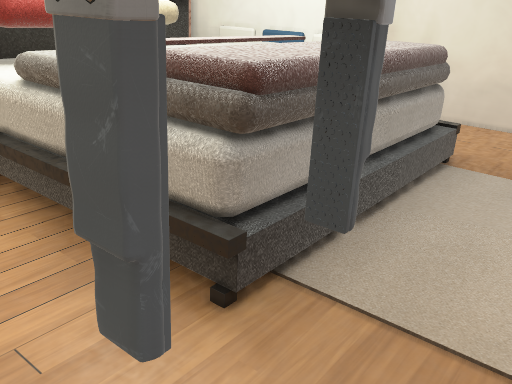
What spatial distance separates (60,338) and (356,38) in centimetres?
128.9

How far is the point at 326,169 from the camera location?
0.23m

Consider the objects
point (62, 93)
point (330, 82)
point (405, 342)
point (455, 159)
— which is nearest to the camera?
point (62, 93)

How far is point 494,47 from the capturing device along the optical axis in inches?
146.09

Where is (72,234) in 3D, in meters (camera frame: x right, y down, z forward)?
(-0.705, 0.163, 1.825)

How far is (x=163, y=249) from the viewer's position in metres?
0.13

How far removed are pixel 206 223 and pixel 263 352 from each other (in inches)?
15.88

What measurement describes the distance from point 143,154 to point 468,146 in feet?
11.75

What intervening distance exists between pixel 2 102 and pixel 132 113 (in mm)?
2302

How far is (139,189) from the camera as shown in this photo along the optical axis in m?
0.12

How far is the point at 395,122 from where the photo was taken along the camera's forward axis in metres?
2.24

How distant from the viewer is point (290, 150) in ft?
5.18

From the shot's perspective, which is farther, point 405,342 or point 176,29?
point 176,29

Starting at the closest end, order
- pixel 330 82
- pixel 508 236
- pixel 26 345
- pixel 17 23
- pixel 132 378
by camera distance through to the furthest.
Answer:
pixel 330 82 < pixel 132 378 < pixel 26 345 < pixel 508 236 < pixel 17 23

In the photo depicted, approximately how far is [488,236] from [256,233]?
42.92 inches

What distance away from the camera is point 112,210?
0.398 ft

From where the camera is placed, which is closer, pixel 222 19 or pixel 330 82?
pixel 330 82

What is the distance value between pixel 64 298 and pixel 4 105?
3.619 feet

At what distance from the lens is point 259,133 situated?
4.872ft

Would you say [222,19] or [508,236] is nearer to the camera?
[508,236]

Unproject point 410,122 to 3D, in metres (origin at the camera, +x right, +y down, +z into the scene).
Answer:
(0.781, -0.351, 2.400)

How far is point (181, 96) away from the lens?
1.46 meters

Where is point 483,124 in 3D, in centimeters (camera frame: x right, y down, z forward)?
(187.1, -55.5, 390.5)
